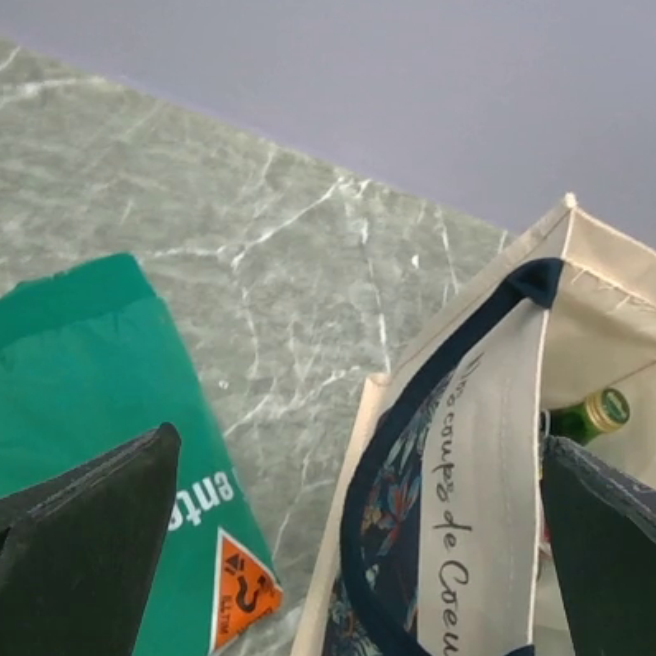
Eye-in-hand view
<question>my fingertips and the canvas bag at (412, 653), less than 40 cm apart?</question>
<answer>yes</answer>
<question>How far is it from the fingertips to the green bottle at (604, 411)? Roughly is fine. Reply in plain English.</question>
<answer>Around 30 cm, I'd say.</answer>
